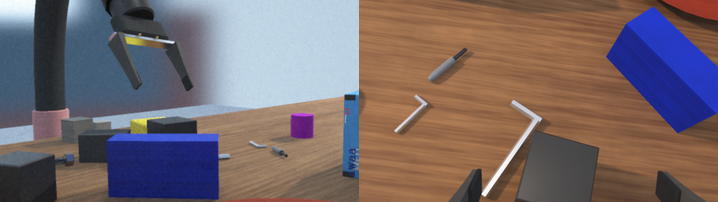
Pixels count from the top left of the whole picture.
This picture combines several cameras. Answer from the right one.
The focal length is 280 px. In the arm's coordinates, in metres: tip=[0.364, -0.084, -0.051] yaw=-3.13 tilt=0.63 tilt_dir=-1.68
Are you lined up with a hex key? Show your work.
Hex key: pixel (515, 147)
Where the gripper would land, going straight down: (556, 189)
Offset right in the image ≈ -0.030 m
Offset up in the image ≈ 0.040 m
Image right, in the arm's axes = (cos(yaw), sin(yaw)) = (cos(-3.13), sin(-3.13)) = (-1.000, -0.012)
Image up, in the arm's axes = (-sin(yaw), cos(yaw)) = (0.012, -1.000)
Move = offset right * image right + offset up * image up = -0.030 * (-1.000, -0.012) + 0.040 * (0.012, -1.000) = (0.030, -0.040) m
Target = tip + move = (0.364, -0.084) + (0.030, -0.040) = (0.394, -0.124) m
Length of the move = sqrt(0.030^2 + (-0.040)^2) = 0.050 m
Lined up (within 0.02 m)? 0.050 >= 0.02, so no
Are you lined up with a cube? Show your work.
Cube: pixel (557, 170)
Where the gripper would land, going straight down: (556, 189)
Offset right in the image ≈ 0.001 m
Offset up in the image ≈ 0.013 m
Image right, in the arm's axes = (cos(yaw), sin(yaw)) = (cos(-3.13), sin(-3.13)) = (-1.000, -0.012)
Image up, in the arm's axes = (-sin(yaw), cos(yaw)) = (0.012, -1.000)
Move = offset right * image right + offset up * image up = 0.001 * (-1.000, -0.012) + 0.013 * (0.012, -1.000) = (-0.001, -0.013) m
Target = tip + move = (0.364, -0.084) + (-0.001, -0.013) = (0.363, -0.097) m
Length of the move = sqrt((-0.001)^2 + (-0.013)^2) = 0.013 m
Lined up (within 0.02 m)? 0.013 < 0.02, so yes
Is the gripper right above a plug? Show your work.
Plug: pixel (445, 66)
Where the gripper would land, going straight down: (556, 189)
Offset right in the image ≈ -0.102 m
Offset up in the image ≈ 0.120 m
Image right, in the arm's axes = (cos(yaw), sin(yaw)) = (cos(-3.13), sin(-3.13)) = (-1.000, -0.012)
Image up, in the arm's axes = (-sin(yaw), cos(yaw)) = (0.012, -1.000)
Move = offset right * image right + offset up * image up = -0.102 * (-1.000, -0.012) + 0.120 * (0.012, -1.000) = (0.103, -0.119) m
Target = tip + move = (0.364, -0.084) + (0.103, -0.119) = (0.467, -0.203) m
Length of the move = sqrt(0.103^2 + (-0.119)^2) = 0.157 m
Lined up (within 0.02 m)? 0.157 >= 0.02, so no
